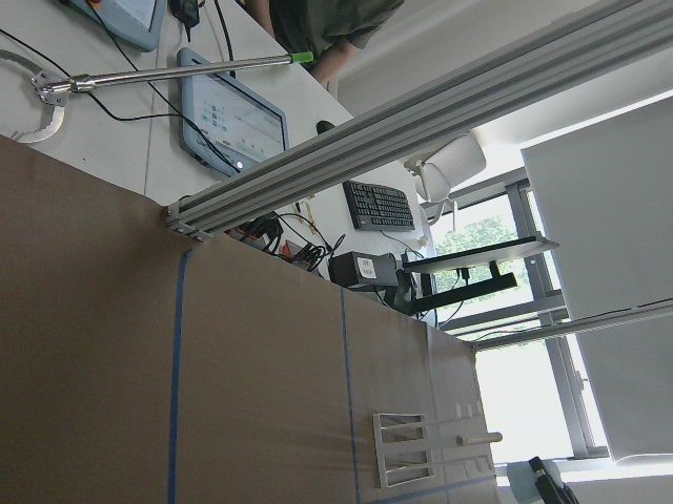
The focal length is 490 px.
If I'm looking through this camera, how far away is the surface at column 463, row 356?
The depth is 149.4 cm.
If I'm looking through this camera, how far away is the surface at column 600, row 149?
The depth is 254.4 cm.
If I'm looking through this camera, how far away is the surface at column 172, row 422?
The depth is 56.4 cm.
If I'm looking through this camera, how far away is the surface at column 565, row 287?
The depth is 253.0 cm.
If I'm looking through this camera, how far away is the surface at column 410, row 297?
The depth is 145.3 cm.
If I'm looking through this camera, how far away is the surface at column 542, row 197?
The depth is 266.8 cm.
